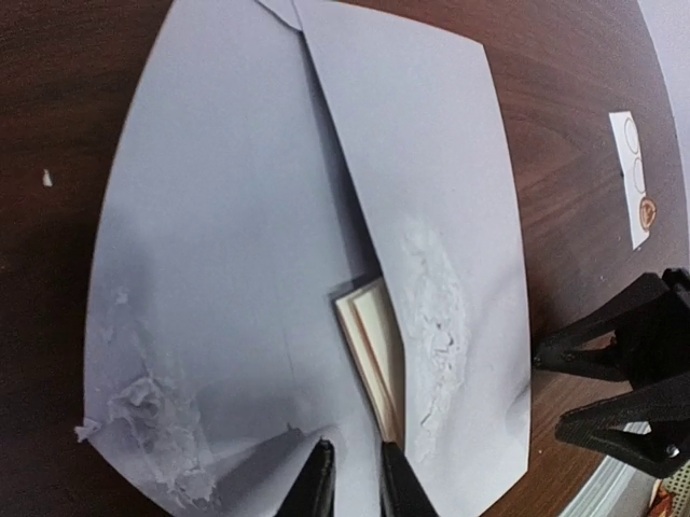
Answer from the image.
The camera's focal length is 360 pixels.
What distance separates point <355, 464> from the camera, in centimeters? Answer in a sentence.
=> That's 10.8 cm.
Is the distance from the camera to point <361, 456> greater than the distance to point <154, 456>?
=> yes
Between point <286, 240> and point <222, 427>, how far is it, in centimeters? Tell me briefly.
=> About 5.2 cm, straight-line.
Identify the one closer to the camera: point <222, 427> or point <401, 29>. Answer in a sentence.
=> It's point <222, 427>.
